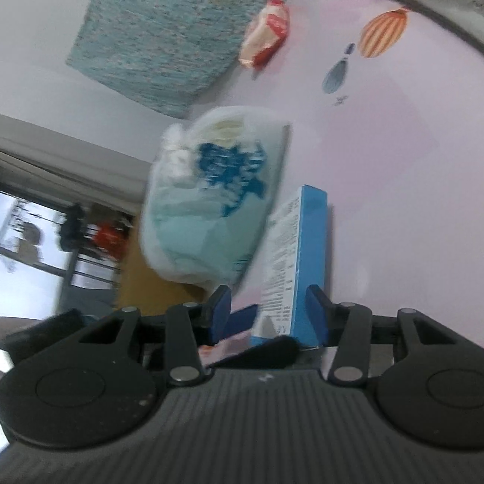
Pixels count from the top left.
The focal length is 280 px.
Okay, the teal speckled cloth versus the plastic bag at <215, 175>: which one's closer to the camera? Answer: the plastic bag
wondering how long the plastic bag at <215, 175> is
I need it in millimeters. Answer: 189 millimeters
